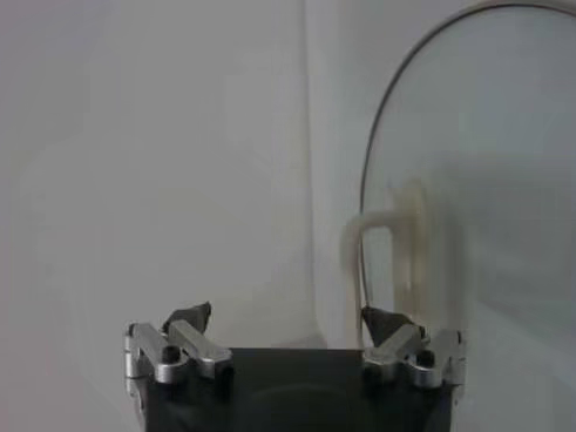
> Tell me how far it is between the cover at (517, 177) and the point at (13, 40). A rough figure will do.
Approximately 55 centimeters.
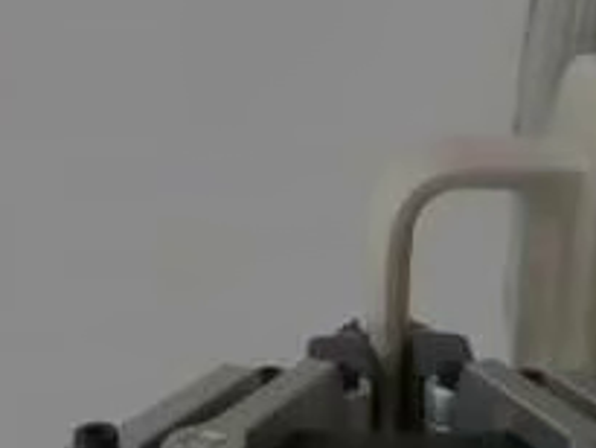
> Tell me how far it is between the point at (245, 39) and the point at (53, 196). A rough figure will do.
Approximately 13 centimeters.
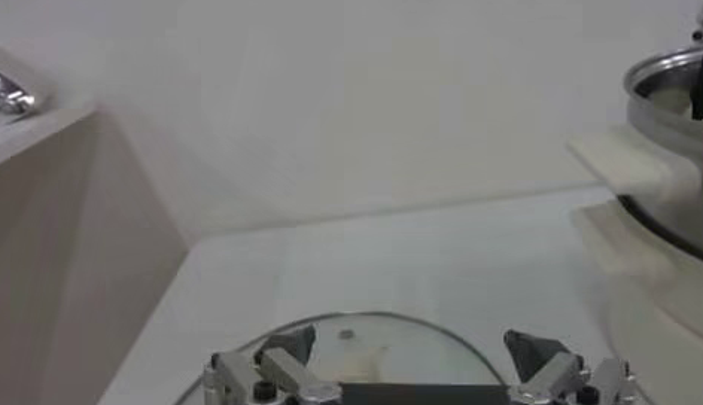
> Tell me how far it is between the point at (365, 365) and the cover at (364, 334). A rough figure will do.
Approximately 4 centimeters.
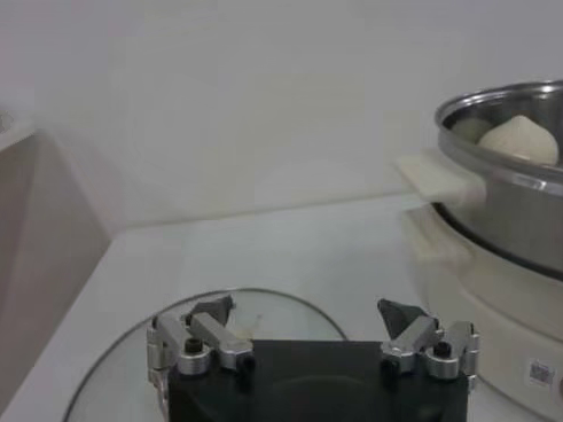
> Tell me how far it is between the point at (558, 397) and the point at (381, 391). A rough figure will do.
Approximately 24 centimeters.
